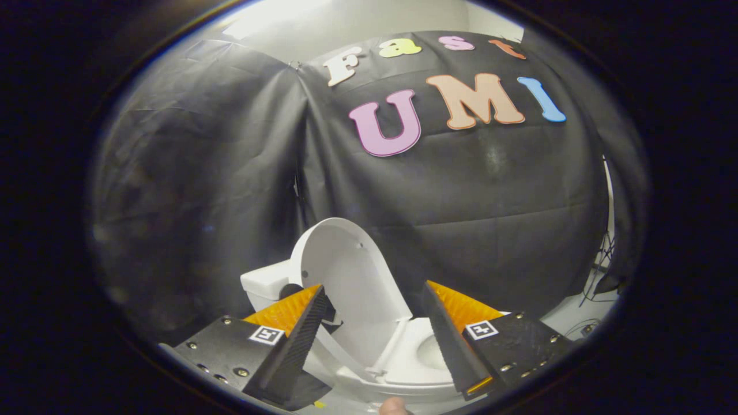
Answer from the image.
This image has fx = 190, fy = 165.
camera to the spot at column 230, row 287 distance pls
0.474 m.
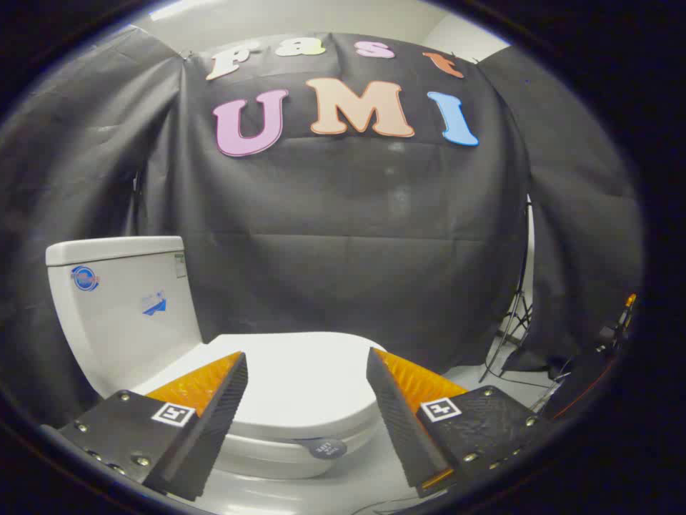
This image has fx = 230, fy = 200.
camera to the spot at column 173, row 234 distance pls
0.688 m.
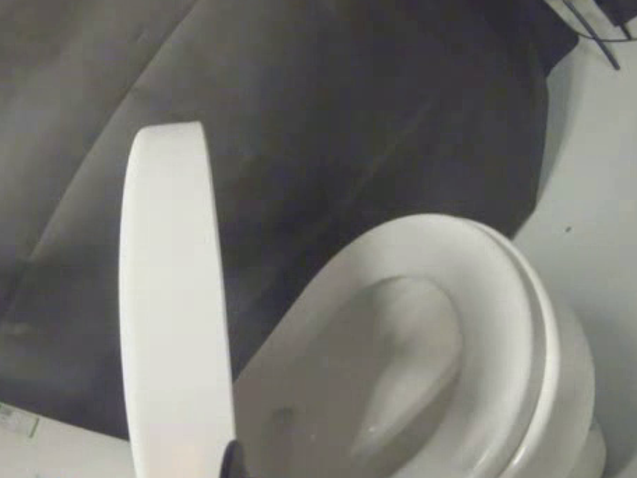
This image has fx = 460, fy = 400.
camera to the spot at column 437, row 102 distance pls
0.668 m.
